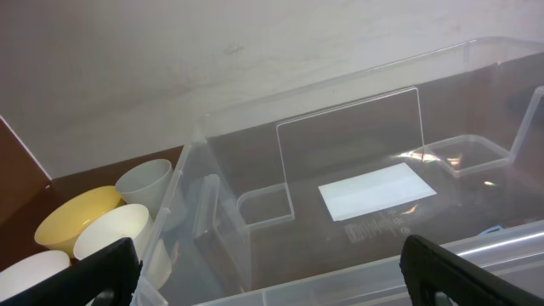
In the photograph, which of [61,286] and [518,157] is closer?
[61,286]

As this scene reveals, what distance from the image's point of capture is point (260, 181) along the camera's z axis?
1.305 ft

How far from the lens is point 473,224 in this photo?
27.6cm

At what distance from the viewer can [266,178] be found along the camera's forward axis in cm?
39.6

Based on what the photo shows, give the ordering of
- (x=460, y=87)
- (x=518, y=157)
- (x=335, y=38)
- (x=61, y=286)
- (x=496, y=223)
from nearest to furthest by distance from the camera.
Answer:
(x=61, y=286) < (x=496, y=223) < (x=518, y=157) < (x=460, y=87) < (x=335, y=38)

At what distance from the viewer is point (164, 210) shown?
0.642ft

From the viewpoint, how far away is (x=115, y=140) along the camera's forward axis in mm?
628

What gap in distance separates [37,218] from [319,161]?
53.4 centimetres

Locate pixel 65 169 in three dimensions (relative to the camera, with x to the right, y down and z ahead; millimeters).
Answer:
(-499, 38, 655)

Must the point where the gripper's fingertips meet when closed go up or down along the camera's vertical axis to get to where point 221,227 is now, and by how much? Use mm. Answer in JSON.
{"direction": "down", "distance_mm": 35}

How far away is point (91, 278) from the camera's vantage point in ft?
0.234

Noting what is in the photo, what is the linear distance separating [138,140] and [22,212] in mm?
259

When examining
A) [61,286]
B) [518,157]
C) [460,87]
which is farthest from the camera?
[460,87]

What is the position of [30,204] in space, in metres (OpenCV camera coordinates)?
(-0.512, 0.107, 0.574)

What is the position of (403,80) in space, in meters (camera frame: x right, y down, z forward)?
(0.165, -0.093, 0.349)

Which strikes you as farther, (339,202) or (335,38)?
(335,38)

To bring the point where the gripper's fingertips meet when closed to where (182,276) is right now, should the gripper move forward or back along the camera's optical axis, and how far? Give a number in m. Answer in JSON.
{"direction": "forward", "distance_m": 0.095}

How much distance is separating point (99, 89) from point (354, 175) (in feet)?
1.776

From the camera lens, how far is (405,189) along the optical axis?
337 mm

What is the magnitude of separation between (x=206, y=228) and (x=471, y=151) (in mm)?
358

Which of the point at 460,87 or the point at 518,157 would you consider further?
the point at 460,87

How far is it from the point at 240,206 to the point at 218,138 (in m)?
0.101

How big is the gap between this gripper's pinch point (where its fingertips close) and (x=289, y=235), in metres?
0.236

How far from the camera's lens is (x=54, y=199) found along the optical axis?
22.33 inches

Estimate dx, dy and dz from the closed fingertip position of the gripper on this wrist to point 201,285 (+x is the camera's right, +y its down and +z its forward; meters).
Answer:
(-0.055, 0.069, 0.118)

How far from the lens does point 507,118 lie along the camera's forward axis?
1.094 feet

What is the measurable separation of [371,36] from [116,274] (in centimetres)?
60.0
